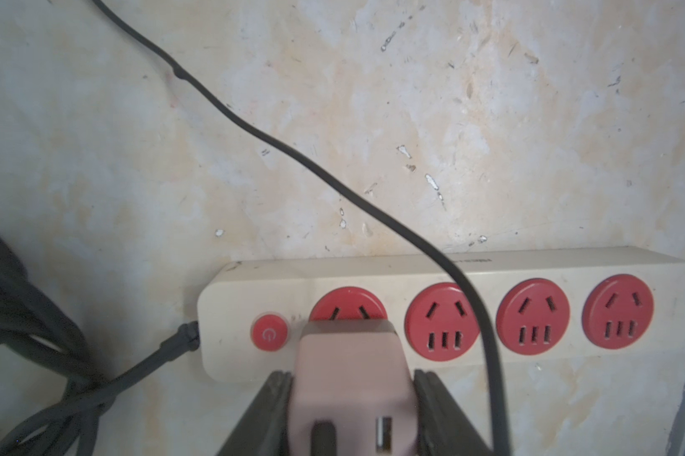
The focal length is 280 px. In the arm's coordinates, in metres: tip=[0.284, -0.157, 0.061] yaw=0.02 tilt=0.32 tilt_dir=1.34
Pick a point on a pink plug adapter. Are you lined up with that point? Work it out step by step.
Pink plug adapter: pixel (351, 372)
Where the gripper would land: (343, 377)
Error right in the image ≈ 0.002 m
Error up in the image ≈ 0.009 m
Image right, in the arm's axes = (cos(yaw), sin(yaw)) = (cos(0.02), sin(0.02)) = (1.000, 0.020)
Image up, in the arm's axes = (-sin(yaw), cos(yaw)) = (-0.020, 1.000)
Move = error right * image right + error up * image up = 0.002 * (1.000, 0.020) + 0.009 * (-0.020, 1.000) = (0.002, 0.009) m
Goal = tip + move = (0.284, -0.157) + (0.002, 0.009) = (0.286, -0.148) m
Length of the move = sqrt(0.002^2 + 0.009^2) = 0.009 m
Lined up (within 0.02 m)? 0.009 < 0.02, so yes
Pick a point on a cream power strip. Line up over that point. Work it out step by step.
Cream power strip: pixel (541, 269)
Where the gripper would land: (343, 377)
Error right in the image ≈ 0.093 m
Error up in the image ≈ 0.022 m
Image right, in the arm's axes = (cos(yaw), sin(yaw)) = (cos(0.02), sin(0.02)) = (1.000, 0.020)
Image up, in the arm's axes = (-sin(yaw), cos(yaw)) = (-0.020, 1.000)
Move = error right * image right + error up * image up = 0.093 * (1.000, 0.020) + 0.022 * (-0.020, 1.000) = (0.093, 0.024) m
Goal = tip + move = (0.284, -0.157) + (0.093, 0.024) = (0.377, -0.133) m
Length of the move = sqrt(0.093^2 + 0.024^2) = 0.096 m
Lined up before the move (within 0.02 m)? 0.096 >= 0.02, so no
